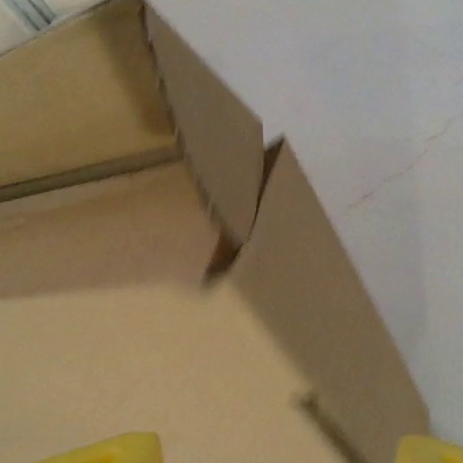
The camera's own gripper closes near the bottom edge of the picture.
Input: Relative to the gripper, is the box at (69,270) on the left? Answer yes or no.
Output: Yes
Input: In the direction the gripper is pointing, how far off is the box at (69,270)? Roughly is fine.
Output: 2 inches
